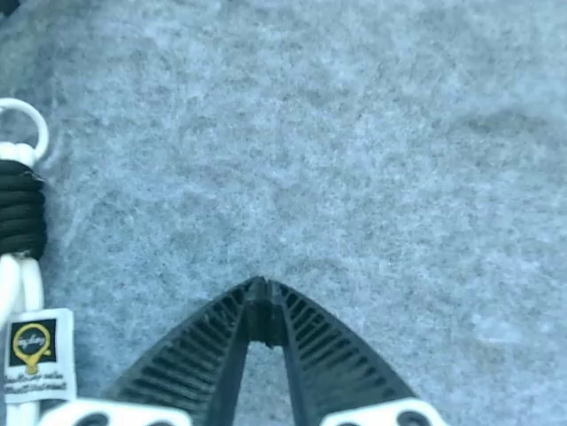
[request] For the log: distance between point [148, 332] and point [456, 343]?
A: 5.2cm
B: 7.3cm
C: 10.3cm
[reply] C
[request] Give the depth of point [71, 271] relative to the camera.
A: 6.5cm
B: 13.9cm
[reply] B
[request] the depth at point [223, 349]?
A: 9.8cm
B: 2.9cm
C: 4.4cm
D: 6.5cm
[reply] A
[request] how far point [177, 164] from point [18, 355]
A: 31.8cm
B: 7.8cm
C: 19.9cm
D: 12.5cm
[reply] B
[request] Please report the distance between the lens and point [338, 27].
A: 24.1cm
B: 37.1cm
C: 15.6cm
[reply] C
[request] Would point [456, 343] be more than 33cm from the camera in this shot?
A: No
B: Yes
[reply] A
